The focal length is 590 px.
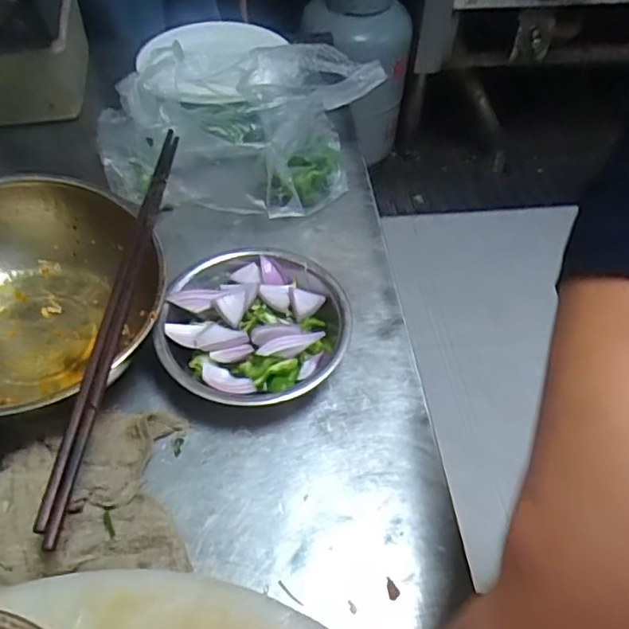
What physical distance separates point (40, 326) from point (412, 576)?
0.398m

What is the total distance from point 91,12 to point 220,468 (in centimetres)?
77.6

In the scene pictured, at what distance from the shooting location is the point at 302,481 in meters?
0.480

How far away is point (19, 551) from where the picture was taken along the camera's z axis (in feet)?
1.348

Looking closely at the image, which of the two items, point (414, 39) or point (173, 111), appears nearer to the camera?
point (173, 111)

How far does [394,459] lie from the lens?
496 millimetres

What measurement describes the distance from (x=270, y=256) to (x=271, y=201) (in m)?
0.083

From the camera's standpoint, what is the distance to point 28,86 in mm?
706

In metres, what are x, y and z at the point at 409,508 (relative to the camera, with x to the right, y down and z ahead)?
(0.075, 0.153, 0.469)

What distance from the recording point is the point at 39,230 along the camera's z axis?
1.899 feet

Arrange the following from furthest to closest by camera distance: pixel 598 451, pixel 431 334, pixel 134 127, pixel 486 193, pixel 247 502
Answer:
pixel 486 193 > pixel 431 334 > pixel 134 127 > pixel 247 502 > pixel 598 451

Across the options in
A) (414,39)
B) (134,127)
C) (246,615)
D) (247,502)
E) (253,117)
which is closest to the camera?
(246,615)

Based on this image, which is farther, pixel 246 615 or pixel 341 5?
pixel 341 5

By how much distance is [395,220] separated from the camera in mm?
1868

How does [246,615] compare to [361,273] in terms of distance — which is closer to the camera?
[246,615]

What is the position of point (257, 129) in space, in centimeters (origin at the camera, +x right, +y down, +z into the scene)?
(-6.6, -21.6, 69.3)

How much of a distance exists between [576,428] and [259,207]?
0.462 metres

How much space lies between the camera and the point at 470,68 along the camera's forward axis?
70.90 inches

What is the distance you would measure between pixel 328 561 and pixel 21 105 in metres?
0.647

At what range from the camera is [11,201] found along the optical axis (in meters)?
0.553

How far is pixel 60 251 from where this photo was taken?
59.5cm

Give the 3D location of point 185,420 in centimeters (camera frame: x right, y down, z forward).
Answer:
(-11.1, 9.1, 51.1)
